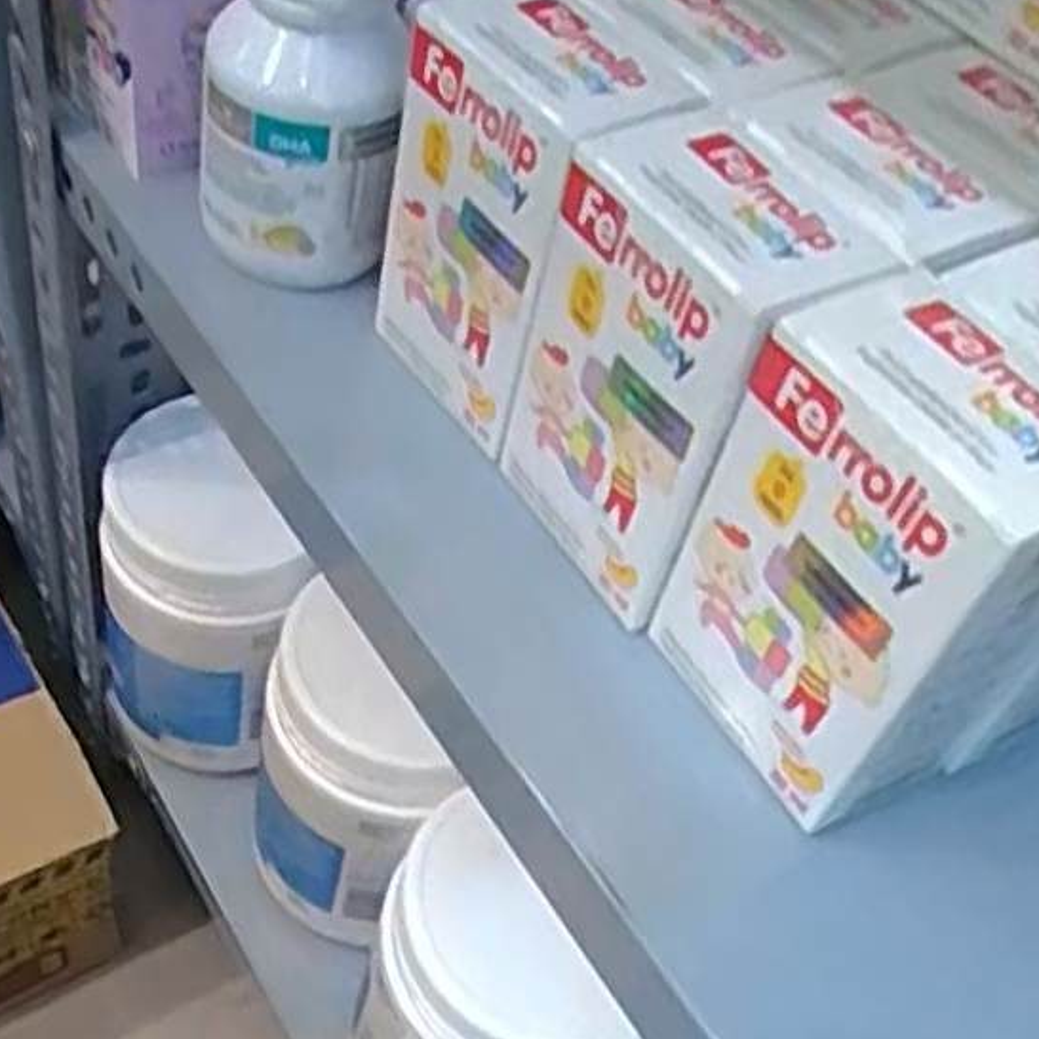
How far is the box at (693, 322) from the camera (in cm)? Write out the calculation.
Edge pixels: (779, 160), (534, 513)
Real size ≈ 9.1 cm
Size in the image = sqrt((779 - 534)^2 + (513 - 160)^2) = 430 px
Focal length ≈ 1330 px
Distance = focal length * real size / size in the image = 1330 * 9.1 / 430 = 28.1 cm
